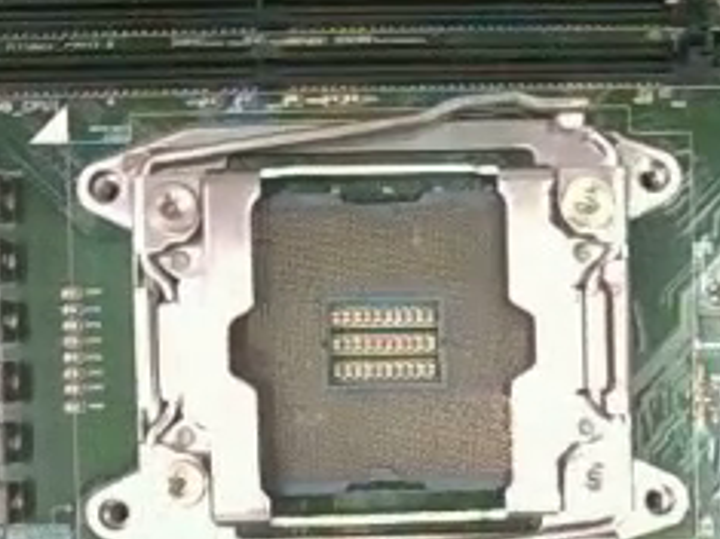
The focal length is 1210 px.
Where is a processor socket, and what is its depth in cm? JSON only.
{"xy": [381, 304], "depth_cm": 20.7}
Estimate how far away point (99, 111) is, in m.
0.207
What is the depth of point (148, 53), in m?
0.206
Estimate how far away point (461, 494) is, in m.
0.208
